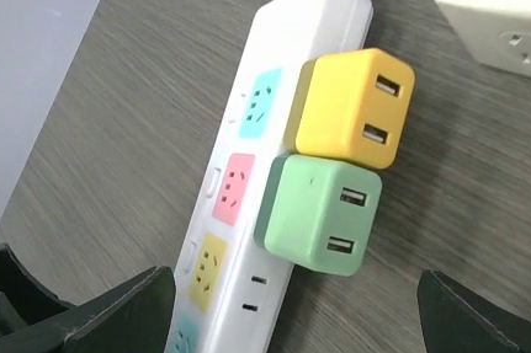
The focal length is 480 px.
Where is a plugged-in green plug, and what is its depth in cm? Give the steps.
Location: (319, 228)
Opposite edges: (303, 265), (331, 160)
Size in the image = √((331 − 303)² + (265 − 160)²) = 109 px
Real size ≈ 3.9 cm
Distance from the camera = focal length × real size ÷ size in the image = 480 × 3.9 ÷ 109 = 17.2 cm
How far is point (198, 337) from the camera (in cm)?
21.7
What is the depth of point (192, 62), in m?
0.341
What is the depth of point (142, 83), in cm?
37.4
